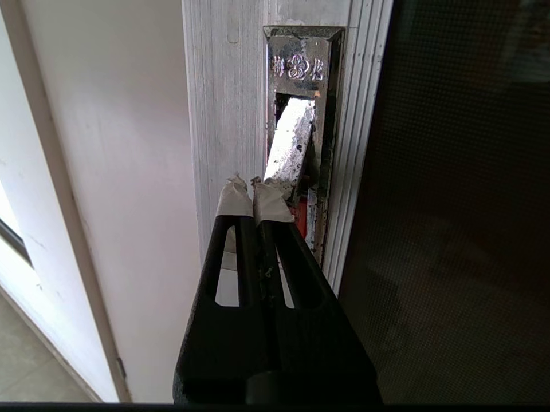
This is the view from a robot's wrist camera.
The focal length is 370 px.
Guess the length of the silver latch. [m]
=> approx. 0.031 metres
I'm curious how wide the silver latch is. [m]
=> approx. 0.012 metres
